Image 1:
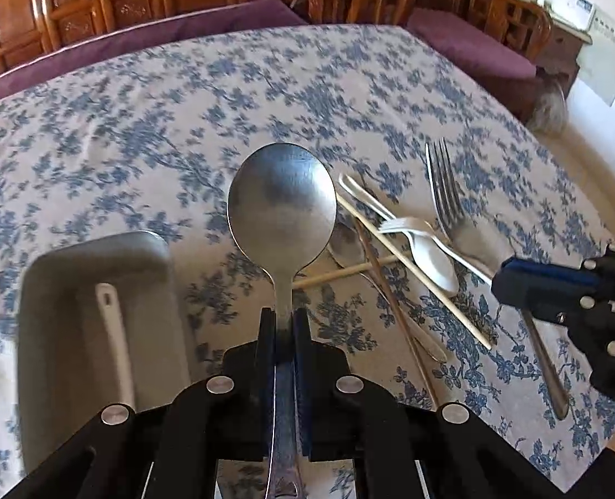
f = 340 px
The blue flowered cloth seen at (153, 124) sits 0.367 meters from the camera.
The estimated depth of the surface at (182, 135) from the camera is 0.356 meters.
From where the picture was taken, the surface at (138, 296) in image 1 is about 0.241 meters away.
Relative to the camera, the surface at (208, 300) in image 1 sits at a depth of 0.250 meters.
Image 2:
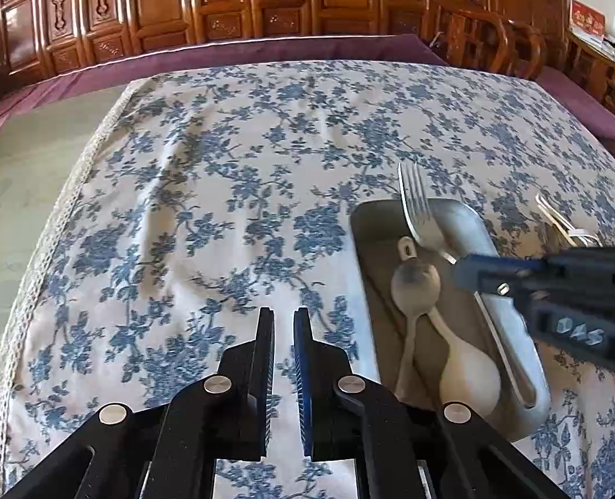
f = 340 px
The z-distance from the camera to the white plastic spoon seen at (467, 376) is 0.216 meters.
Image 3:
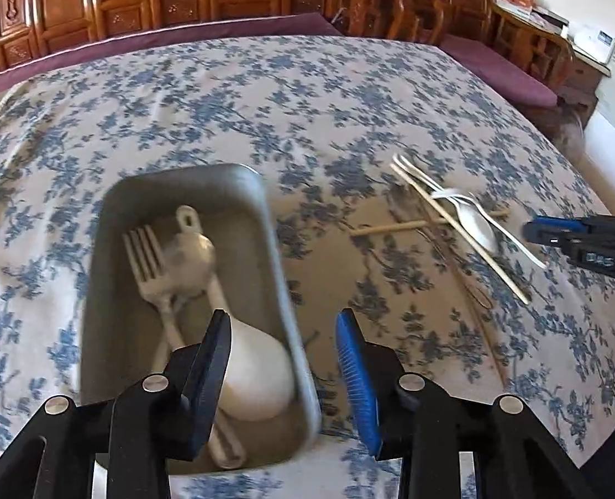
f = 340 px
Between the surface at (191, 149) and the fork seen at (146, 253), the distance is 0.160 meters.
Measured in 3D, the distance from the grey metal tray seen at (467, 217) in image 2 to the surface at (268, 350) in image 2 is 0.252 meters.
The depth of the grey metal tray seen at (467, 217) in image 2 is 0.284 meters.
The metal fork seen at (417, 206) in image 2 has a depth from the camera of 0.298 meters.
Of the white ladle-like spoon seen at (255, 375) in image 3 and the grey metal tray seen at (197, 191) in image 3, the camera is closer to the white ladle-like spoon.
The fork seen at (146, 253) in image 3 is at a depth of 0.229 meters.
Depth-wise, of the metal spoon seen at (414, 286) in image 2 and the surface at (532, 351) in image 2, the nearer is the surface at (532, 351) in image 2.
